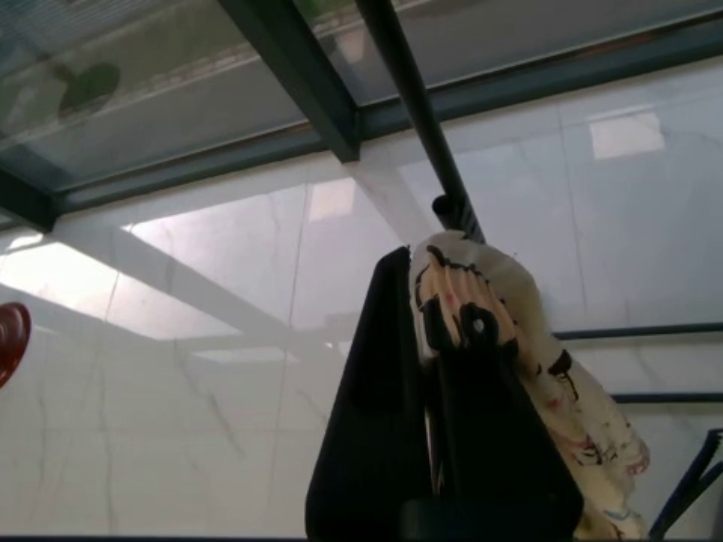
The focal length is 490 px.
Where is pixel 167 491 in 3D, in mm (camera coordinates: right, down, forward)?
(-511, 581, 1287)

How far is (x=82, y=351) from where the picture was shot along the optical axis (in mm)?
1620

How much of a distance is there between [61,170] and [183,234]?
0.611m

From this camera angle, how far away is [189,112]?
1540 millimetres

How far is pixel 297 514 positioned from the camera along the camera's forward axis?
3.700ft

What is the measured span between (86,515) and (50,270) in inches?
36.64

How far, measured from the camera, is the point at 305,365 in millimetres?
1274

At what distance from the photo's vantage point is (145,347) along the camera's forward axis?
4.969ft

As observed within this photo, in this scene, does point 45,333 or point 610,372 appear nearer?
point 610,372

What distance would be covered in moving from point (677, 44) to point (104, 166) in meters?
1.823

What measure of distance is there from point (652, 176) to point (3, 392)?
2094 millimetres

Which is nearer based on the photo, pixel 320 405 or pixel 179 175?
pixel 320 405

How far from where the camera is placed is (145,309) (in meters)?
1.577

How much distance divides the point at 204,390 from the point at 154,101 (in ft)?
2.885

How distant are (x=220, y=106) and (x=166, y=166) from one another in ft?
1.274

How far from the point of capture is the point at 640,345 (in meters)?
0.966

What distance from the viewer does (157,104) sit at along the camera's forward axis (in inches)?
59.37

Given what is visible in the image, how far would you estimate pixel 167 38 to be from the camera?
4.142ft

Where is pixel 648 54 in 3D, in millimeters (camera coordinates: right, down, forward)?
(697, -527, 1179)

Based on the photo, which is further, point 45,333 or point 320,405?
point 45,333

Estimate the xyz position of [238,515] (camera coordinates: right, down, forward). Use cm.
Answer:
(-29.9, 59.2, 118.0)
